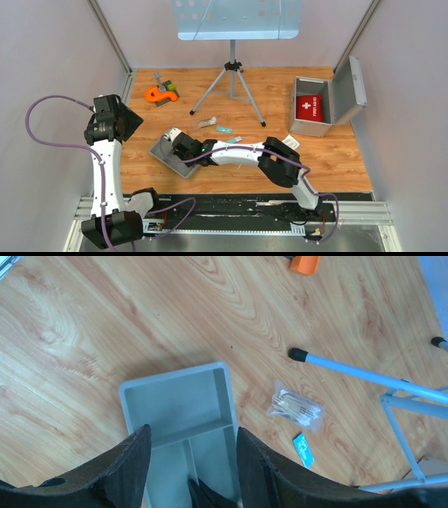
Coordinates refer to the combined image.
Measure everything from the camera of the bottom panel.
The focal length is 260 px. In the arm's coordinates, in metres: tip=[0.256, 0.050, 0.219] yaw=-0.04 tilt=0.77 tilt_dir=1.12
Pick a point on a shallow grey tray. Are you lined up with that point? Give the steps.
Shallow grey tray: pixel (176, 398)
Going straight down, the gripper lands at: (137, 386)
Gap right in the image ≈ 0.056 m
Gap up in the image ≈ -0.023 m
Image right, in the arm's axes = (cos(yaw), sin(yaw)) = (cos(-0.04), sin(-0.04)) = (0.999, -0.040)
Image up, in the arm's axes = (-sin(yaw), cos(yaw)) = (0.040, 0.999)
Move = gap right · image right + gap up · image up = 0.056 · (0.999, -0.040) + (-0.023) · (0.040, 0.999) = (0.055, -0.025) m
New position = tip + move = (0.256, 0.050) + (0.055, -0.025) = (0.311, 0.025) m
Distance to move = √(0.055² + (-0.025)²) = 0.060 m
Lined up (within 0.02 m)? 0.060 ≥ 0.02, so no
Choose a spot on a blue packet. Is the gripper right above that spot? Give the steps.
Blue packet: pixel (303, 450)
Going straight down, the gripper lands at: (137, 386)
Gap right in the image ≈ 0.304 m
Gap up in the image ≈ -0.135 m
Image right, in the arm's axes = (cos(yaw), sin(yaw)) = (cos(-0.04), sin(-0.04)) = (0.999, -0.040)
Image up, in the arm's axes = (-sin(yaw), cos(yaw)) = (0.040, 0.999)
Move = gap right · image right + gap up · image up = 0.304 · (0.999, -0.040) + (-0.135) · (0.040, 0.999) = (0.298, -0.147) m
New position = tip + move = (0.256, 0.050) + (0.298, -0.147) = (0.554, -0.097) m
Distance to move = √(0.298² + (-0.147)²) = 0.332 m
Lined up (within 0.02 m)? 0.332 ≥ 0.02, so no
